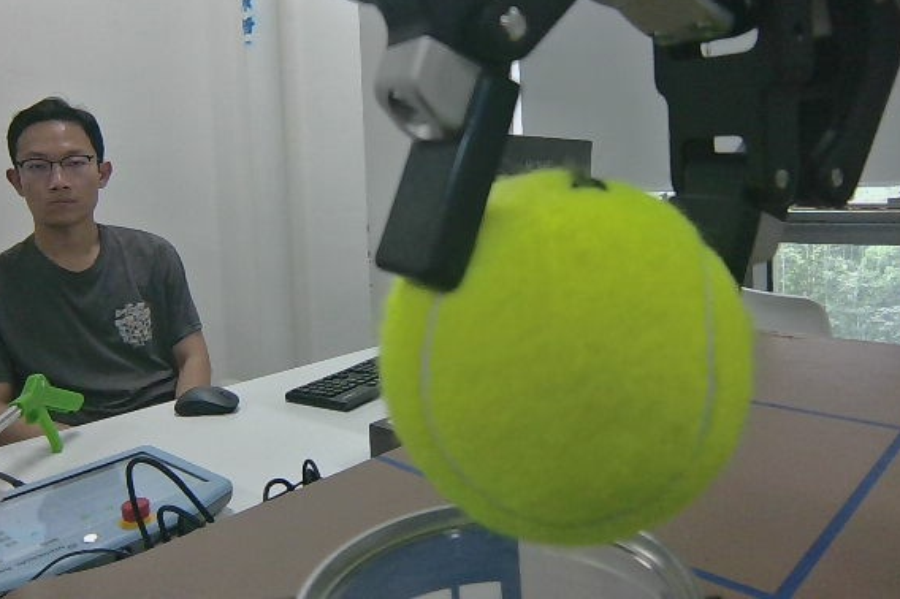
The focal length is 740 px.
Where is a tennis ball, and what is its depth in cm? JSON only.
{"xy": [568, 393], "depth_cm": 13.0}
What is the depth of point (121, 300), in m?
1.617
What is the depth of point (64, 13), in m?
2.281
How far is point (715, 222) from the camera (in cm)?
18.0
